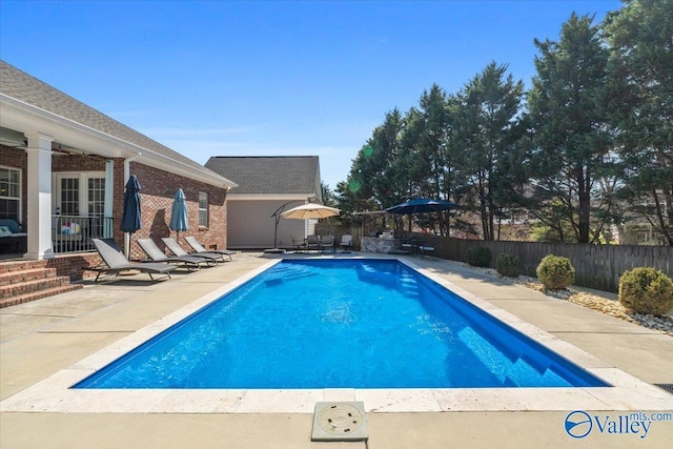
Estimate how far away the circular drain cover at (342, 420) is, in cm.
279.1
